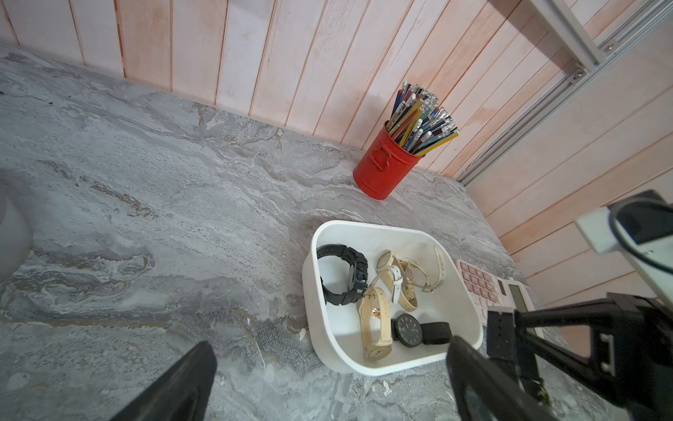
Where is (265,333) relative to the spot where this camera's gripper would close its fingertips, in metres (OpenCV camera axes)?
(-0.069, 0.066, 0.155)

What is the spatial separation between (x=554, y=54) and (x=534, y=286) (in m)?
0.524

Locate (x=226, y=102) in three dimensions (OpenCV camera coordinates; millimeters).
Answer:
(-199, -201, 452)

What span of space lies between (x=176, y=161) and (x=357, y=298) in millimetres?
293

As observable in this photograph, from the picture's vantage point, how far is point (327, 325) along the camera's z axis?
0.216m

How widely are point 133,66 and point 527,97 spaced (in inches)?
33.83

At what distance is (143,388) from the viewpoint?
0.615ft

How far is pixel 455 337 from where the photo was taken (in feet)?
0.313

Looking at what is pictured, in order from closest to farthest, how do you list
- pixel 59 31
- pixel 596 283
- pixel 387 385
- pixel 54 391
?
pixel 54 391 < pixel 387 385 < pixel 59 31 < pixel 596 283

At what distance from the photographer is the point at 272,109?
0.482m

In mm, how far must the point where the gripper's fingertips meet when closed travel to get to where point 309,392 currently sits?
185

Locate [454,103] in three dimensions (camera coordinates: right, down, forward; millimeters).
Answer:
(301, -254, 574)

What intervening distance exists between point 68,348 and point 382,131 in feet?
1.450

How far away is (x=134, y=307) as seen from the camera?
0.213 metres

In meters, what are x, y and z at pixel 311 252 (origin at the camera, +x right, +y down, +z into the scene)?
(-0.021, 0.038, 0.255)

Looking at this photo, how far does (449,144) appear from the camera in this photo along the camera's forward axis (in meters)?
0.672

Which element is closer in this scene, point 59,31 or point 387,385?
point 387,385

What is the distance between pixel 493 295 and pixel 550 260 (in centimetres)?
30.4

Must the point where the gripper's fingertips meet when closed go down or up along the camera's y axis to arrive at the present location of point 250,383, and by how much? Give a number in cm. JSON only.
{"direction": "down", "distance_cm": 9.6}

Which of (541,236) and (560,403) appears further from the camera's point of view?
(541,236)

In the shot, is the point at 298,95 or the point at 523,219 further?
the point at 523,219

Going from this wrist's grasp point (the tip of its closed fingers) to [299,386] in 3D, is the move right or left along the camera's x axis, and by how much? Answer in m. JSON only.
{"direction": "left", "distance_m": 0.032}

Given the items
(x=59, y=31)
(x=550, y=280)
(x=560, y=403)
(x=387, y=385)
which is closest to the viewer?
(x=387, y=385)

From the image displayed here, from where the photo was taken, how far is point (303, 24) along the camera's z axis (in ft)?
1.287

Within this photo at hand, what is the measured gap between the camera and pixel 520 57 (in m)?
0.521

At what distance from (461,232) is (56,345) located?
65.5 centimetres

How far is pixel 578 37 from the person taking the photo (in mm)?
468
